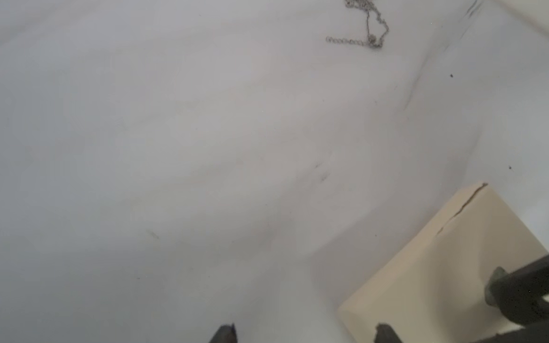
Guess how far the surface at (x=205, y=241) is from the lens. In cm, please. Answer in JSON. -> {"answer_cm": 16.2}
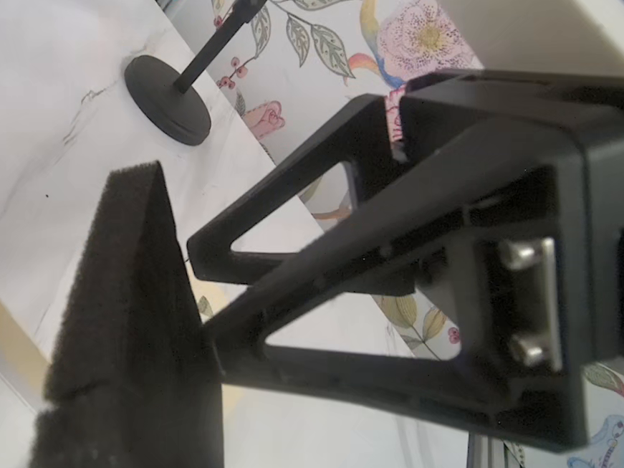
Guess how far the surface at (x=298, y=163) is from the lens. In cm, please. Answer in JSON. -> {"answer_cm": 15.5}
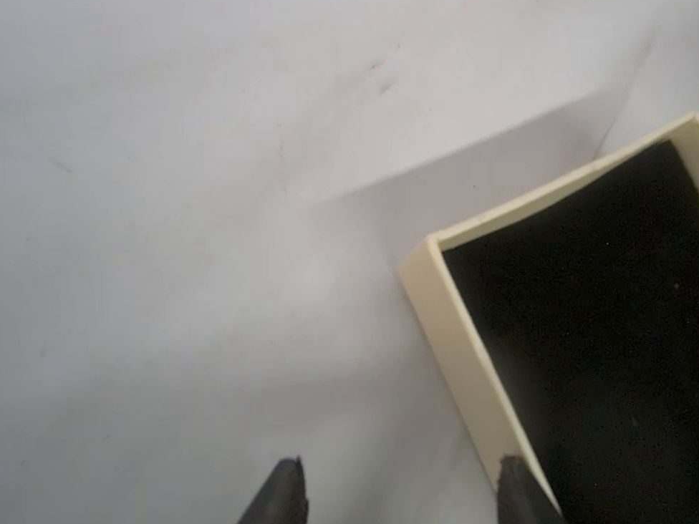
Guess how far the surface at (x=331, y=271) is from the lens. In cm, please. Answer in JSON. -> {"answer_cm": 13.1}
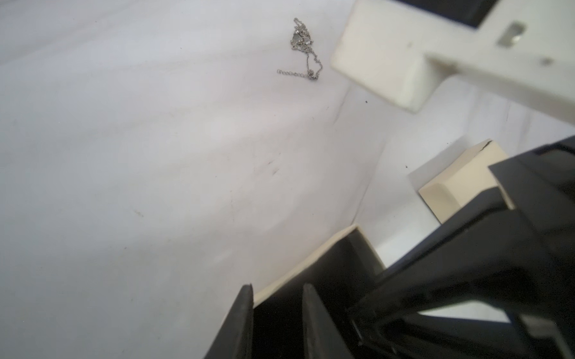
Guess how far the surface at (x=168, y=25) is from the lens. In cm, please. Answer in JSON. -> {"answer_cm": 18.8}
